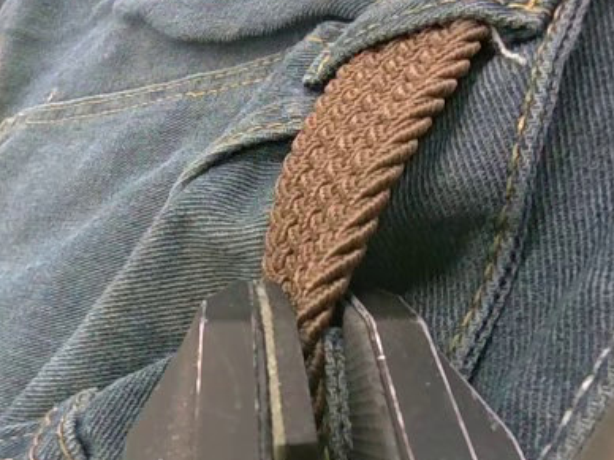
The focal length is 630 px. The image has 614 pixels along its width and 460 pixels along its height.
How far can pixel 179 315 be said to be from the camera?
0.102m

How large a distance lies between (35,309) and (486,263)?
9.1 cm

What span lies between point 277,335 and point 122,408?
1.43 inches

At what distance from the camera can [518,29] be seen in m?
0.091

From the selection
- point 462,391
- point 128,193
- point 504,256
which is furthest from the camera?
point 128,193

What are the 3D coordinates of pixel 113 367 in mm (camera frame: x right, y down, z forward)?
(-33, 23, 100)

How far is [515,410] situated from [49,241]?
0.109m

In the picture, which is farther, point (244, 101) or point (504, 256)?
point (244, 101)

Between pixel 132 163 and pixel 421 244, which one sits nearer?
pixel 421 244

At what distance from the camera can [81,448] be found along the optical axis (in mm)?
90

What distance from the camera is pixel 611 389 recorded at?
0.287 ft

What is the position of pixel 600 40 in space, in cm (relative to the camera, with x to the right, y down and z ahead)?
(4.0, -2.6, 9.2)

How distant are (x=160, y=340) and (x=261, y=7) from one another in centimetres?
9.8

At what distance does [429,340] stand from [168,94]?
0.332ft

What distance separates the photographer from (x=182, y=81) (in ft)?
0.489

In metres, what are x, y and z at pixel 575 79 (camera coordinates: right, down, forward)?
(0.037, -0.021, 0.091)

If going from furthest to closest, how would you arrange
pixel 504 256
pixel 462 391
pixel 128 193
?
1. pixel 128 193
2. pixel 504 256
3. pixel 462 391

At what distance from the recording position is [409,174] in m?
0.087

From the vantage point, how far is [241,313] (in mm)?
72

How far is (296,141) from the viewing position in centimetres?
9.6

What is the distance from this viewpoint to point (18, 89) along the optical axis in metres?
0.231

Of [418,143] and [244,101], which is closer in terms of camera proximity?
[418,143]
